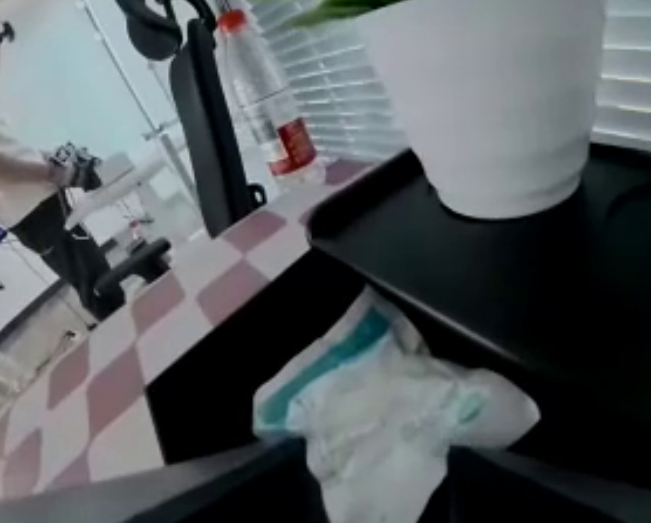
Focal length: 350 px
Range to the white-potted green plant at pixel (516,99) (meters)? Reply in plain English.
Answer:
The estimated depth of the white-potted green plant at pixel (516,99) from the camera is 0.106 meters.
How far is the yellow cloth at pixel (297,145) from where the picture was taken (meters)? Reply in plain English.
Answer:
I'd need a view that shows the yellow cloth, and this one doesn't.
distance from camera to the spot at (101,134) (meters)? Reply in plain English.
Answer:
The distance between the lens and the spot at (101,134) is 3.146 meters.
